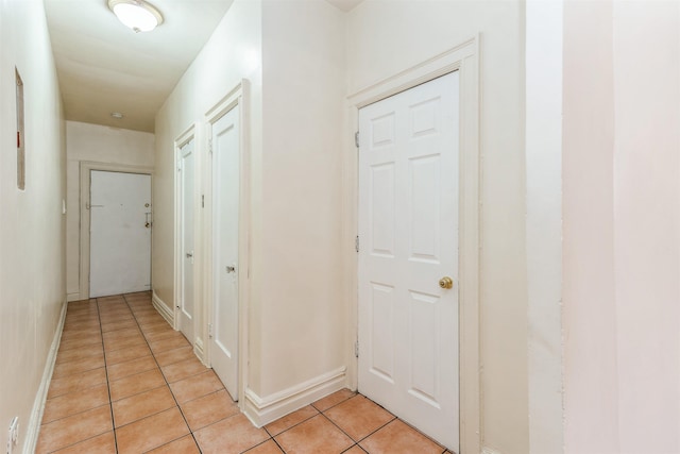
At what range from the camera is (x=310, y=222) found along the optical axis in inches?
81.4

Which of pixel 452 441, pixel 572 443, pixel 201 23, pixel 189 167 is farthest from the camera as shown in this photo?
pixel 189 167

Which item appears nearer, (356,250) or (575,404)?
(575,404)

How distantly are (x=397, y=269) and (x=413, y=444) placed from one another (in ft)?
3.08

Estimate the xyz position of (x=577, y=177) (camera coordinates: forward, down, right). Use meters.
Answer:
(0.74, -0.12, 0.57)

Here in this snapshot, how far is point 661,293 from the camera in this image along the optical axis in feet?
3.40

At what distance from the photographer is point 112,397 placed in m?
2.10

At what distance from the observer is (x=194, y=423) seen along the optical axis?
5.99 feet

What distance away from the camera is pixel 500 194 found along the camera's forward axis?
4.65ft

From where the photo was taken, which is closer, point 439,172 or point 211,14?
point 439,172

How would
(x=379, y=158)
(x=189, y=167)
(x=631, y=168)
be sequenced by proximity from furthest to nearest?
(x=189, y=167), (x=379, y=158), (x=631, y=168)

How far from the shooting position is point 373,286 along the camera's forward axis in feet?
6.79

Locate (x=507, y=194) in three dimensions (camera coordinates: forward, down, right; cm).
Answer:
(139, -15, 75)

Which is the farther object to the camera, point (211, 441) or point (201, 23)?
point (201, 23)

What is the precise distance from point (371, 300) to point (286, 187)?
93 centimetres

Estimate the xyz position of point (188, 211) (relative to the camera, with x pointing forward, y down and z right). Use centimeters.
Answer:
(310, -16, -152)

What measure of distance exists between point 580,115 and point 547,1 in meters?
0.28

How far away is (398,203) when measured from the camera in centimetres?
189

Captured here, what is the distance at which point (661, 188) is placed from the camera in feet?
3.33

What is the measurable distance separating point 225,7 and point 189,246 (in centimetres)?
205

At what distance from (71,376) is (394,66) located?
3.22 m

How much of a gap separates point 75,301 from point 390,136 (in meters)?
5.26

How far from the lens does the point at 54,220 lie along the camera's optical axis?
2977 millimetres
